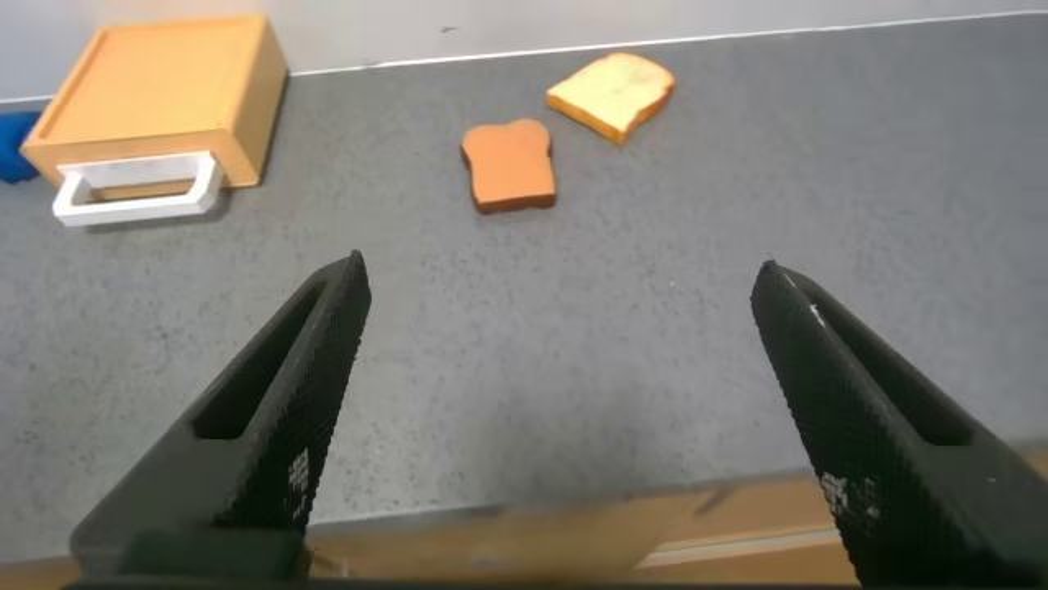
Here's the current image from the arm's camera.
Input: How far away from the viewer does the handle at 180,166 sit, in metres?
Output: 0.53 metres
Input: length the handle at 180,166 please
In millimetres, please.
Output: 154 millimetres
